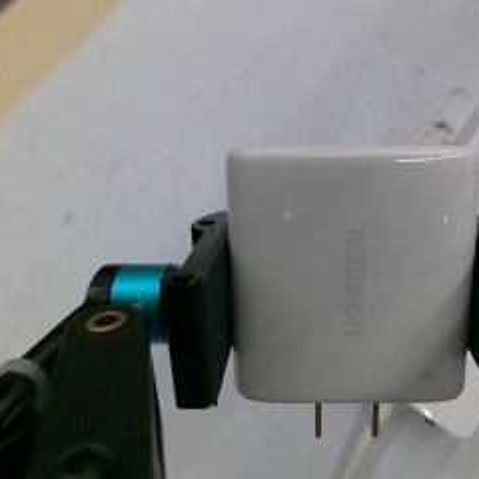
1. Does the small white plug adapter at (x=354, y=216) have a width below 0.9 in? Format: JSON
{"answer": false}
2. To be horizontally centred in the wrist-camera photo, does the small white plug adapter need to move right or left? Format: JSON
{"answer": "left"}
